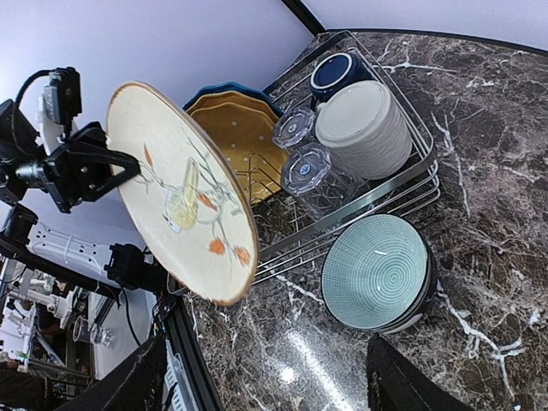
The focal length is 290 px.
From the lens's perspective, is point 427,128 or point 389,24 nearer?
point 427,128

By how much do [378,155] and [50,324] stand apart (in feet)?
12.583

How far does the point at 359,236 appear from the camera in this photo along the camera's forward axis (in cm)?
29.4

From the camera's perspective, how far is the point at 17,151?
0.827ft

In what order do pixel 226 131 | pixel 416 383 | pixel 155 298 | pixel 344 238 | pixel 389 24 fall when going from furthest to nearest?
pixel 155 298 → pixel 389 24 → pixel 226 131 → pixel 344 238 → pixel 416 383

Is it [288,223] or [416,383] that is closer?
[416,383]

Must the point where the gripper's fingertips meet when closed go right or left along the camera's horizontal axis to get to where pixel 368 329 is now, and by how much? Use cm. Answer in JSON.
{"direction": "right", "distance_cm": 8.7}

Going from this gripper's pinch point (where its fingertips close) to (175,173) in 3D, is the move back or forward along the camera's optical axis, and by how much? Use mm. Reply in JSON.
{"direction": "forward", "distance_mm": 132}

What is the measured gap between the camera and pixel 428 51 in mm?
403

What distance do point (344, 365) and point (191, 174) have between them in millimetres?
266

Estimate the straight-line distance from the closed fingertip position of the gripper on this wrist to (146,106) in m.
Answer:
0.188

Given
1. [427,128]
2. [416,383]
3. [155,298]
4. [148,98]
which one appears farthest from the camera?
[155,298]

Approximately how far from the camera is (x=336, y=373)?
29.6 cm

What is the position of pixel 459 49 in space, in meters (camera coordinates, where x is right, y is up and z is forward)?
(0.314, 0.255, 0.358)

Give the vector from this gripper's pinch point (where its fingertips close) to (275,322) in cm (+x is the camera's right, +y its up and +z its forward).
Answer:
(1.3, -11.2, 30.0)

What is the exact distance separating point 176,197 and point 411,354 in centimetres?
27.7

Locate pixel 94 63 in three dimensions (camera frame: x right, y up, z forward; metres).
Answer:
(-0.405, 0.336, 0.557)

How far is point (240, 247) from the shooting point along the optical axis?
19.7 centimetres

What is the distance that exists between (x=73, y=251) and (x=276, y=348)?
45.2cm

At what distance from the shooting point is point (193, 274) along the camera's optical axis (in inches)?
10.74

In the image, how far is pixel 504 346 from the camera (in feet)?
0.616

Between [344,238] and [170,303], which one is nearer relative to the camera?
[344,238]

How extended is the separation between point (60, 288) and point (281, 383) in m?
1.386

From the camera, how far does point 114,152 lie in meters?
0.258

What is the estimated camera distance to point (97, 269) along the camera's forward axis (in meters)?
0.533

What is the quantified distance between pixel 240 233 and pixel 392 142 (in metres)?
0.208

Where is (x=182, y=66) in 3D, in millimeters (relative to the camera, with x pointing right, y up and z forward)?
(-206, 346, 653)
